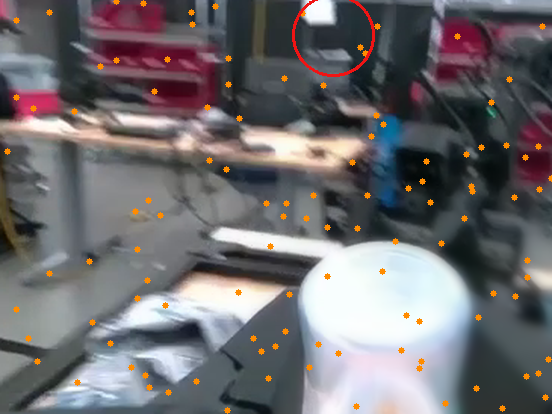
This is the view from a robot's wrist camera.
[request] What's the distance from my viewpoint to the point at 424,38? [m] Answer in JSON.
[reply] {"value_m": 3.98}
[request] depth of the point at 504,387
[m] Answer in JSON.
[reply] {"value_m": 0.07}
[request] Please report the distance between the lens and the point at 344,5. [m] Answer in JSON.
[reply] {"value_m": 4.24}
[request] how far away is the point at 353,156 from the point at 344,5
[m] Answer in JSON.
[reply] {"value_m": 2.72}
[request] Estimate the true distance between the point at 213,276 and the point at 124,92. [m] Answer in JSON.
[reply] {"value_m": 4.29}
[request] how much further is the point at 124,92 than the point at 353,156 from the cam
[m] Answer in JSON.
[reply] {"value_m": 2.60}
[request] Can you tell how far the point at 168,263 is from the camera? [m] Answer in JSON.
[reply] {"value_m": 2.75}
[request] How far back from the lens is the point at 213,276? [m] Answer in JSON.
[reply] {"value_m": 0.67}
